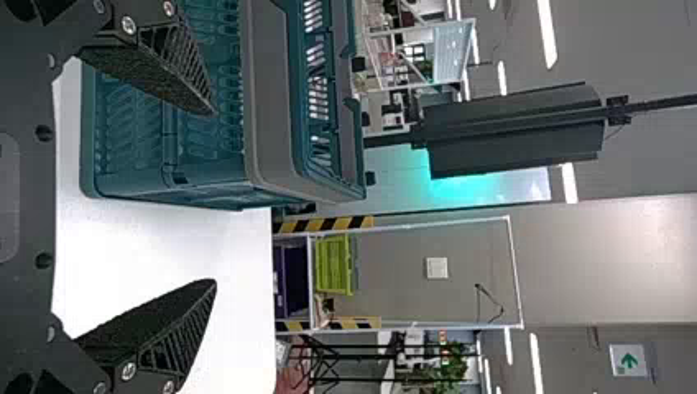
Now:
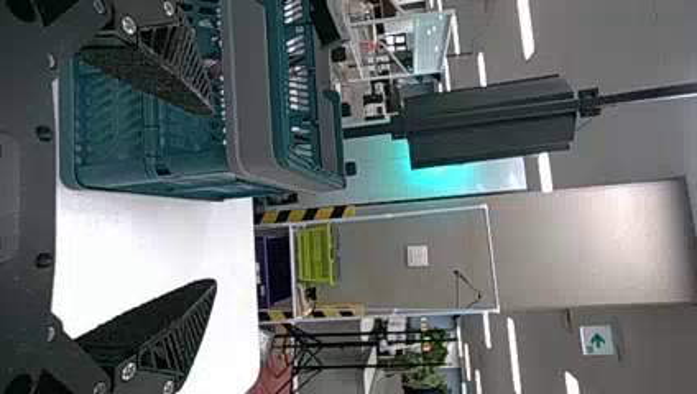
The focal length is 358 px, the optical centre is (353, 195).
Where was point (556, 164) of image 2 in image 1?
[581, 175]
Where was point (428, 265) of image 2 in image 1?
[448, 277]
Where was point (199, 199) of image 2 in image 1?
[217, 209]
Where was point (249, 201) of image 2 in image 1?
[267, 210]
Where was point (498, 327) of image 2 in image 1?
[520, 343]
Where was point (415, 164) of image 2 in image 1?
[434, 174]
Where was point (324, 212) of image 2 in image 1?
[342, 222]
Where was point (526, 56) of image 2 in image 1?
[548, 64]
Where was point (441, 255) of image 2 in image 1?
[461, 267]
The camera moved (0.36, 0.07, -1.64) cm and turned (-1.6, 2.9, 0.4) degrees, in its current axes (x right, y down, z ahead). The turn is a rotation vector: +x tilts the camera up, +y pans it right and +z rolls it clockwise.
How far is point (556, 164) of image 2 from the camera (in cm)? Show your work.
Match in image 1: (581, 175)
Lens distortion: small
With the camera's turn undone = (581, 175) rotated by (1.6, -2.9, -0.4) degrees = (557, 164)
Shift in x = 557 − 556 = 1 px, too small to triangulate
Estimated depth ≈ 343.6 cm
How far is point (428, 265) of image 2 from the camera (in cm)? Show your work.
Match in image 1: (448, 277)
Lens distortion: small
With the camera's turn undone = (448, 277) rotated by (1.6, -2.9, -0.4) degrees = (429, 265)
Shift in x = 429 − 428 = 1 px, too small to triangulate
Estimated depth ≈ 226.2 cm
